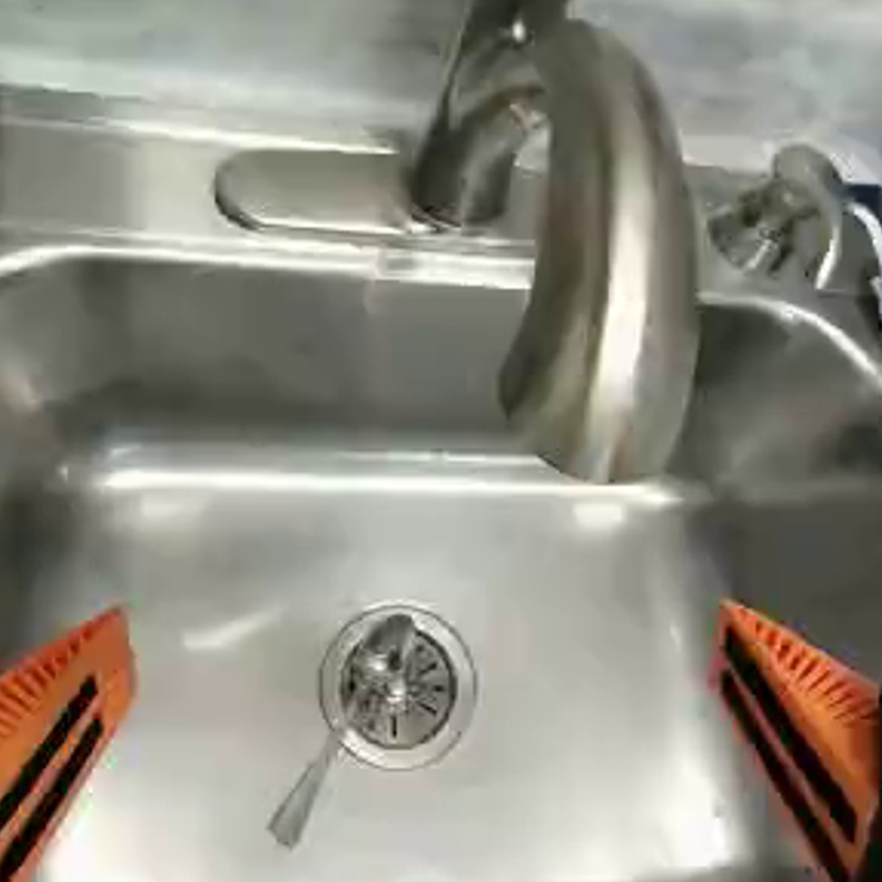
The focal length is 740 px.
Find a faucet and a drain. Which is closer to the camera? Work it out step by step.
Faucet: at (594, 379), depth ≈ 17.9 cm
Drain: at (397, 668), depth ≈ 54.0 cm
Comparison: 17.9 < 54.0
Closer to the camera: faucet
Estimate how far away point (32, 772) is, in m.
0.137
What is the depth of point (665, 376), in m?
0.182
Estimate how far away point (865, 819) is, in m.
0.118
